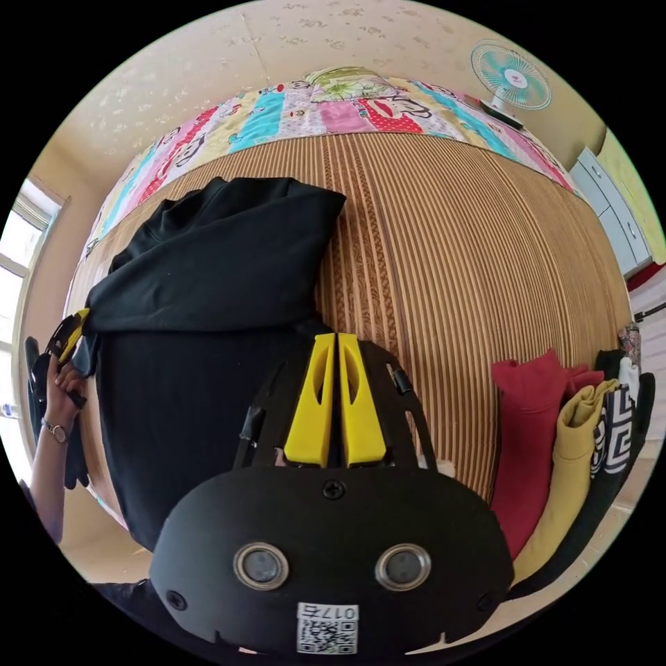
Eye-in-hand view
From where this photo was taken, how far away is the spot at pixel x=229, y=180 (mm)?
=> 288 millimeters
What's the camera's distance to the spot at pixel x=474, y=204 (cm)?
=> 23.9 centimeters
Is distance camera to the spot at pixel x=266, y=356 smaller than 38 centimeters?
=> yes
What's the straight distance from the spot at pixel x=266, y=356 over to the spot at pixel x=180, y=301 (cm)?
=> 15.3 centimeters
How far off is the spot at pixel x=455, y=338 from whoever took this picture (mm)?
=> 212 millimeters
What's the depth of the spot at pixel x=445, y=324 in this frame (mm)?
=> 217 millimeters
